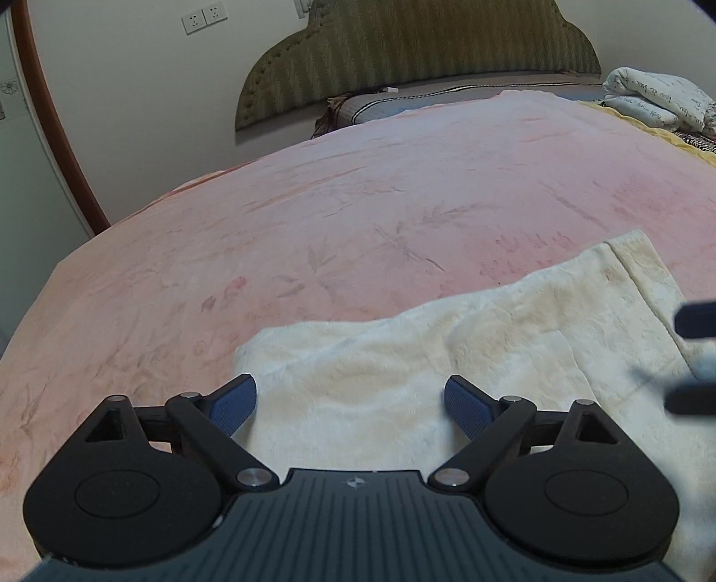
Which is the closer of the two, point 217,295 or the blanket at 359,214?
point 217,295
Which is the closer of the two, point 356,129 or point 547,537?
point 547,537
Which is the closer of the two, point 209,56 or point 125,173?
point 209,56
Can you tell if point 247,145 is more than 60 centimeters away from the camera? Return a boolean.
true
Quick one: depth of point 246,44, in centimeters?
104.8 centimeters
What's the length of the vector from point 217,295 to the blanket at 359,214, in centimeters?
16.4 centimeters
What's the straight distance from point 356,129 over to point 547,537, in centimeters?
67.3 centimeters
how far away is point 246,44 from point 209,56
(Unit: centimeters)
15.9 centimeters
